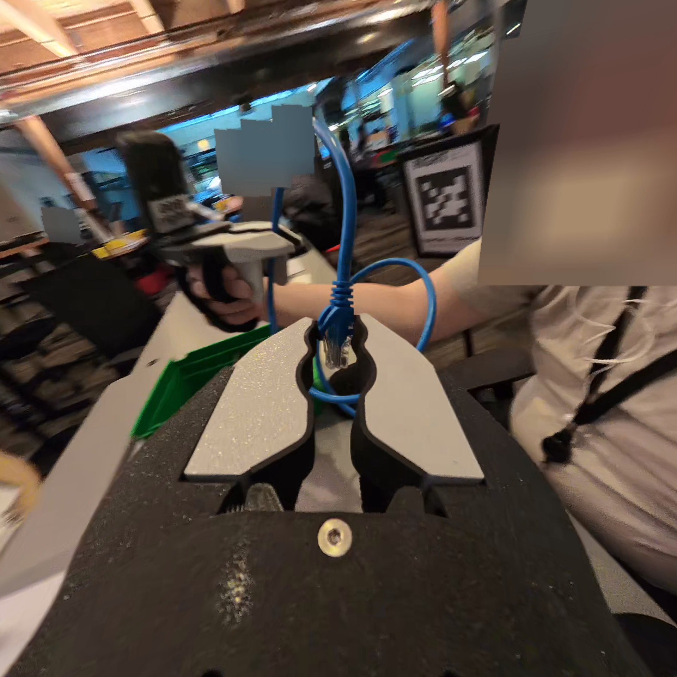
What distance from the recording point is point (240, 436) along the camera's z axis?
0.233ft

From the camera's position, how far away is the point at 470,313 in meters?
0.421

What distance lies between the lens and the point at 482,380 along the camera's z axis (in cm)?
59.4

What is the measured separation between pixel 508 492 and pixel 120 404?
86.9 cm

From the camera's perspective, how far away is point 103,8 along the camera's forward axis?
391.7 centimetres

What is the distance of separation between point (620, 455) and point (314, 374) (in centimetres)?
39.0

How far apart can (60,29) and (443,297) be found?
6.662m

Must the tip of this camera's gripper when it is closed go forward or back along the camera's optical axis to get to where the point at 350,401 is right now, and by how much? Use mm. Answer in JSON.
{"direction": "forward", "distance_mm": 57}

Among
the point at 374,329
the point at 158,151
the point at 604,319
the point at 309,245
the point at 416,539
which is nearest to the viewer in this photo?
the point at 416,539

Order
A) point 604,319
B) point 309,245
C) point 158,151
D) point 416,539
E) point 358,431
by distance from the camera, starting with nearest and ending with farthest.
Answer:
point 416,539 < point 358,431 < point 158,151 < point 604,319 < point 309,245

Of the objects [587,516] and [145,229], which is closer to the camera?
[145,229]

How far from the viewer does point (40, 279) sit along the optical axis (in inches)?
45.41

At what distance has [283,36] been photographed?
14.499ft

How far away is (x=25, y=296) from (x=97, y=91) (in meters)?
5.257

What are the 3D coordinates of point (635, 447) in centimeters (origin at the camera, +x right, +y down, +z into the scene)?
(29.8, 11.0, 28.5)

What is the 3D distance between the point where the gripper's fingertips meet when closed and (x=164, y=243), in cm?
21.0

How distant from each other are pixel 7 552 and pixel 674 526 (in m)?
0.857

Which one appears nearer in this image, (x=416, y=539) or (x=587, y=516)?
(x=416, y=539)

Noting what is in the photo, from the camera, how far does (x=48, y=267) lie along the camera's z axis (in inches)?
94.72

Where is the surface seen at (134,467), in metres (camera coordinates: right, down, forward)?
(-0.046, 0.029, 0.064)

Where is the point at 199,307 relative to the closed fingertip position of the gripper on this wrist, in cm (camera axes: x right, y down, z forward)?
(-14.2, -2.3, 14.9)

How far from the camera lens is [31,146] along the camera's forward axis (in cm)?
490.9

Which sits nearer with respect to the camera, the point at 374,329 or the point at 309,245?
the point at 374,329

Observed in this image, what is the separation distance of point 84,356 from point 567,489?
3898 mm

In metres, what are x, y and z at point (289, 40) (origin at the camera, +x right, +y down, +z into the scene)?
(-0.782, -4.781, 4.550)

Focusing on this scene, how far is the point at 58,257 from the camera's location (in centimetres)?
242.1

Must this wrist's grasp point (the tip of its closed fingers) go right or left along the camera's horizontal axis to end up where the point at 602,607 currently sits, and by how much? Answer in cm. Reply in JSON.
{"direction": "right", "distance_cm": 4.3}
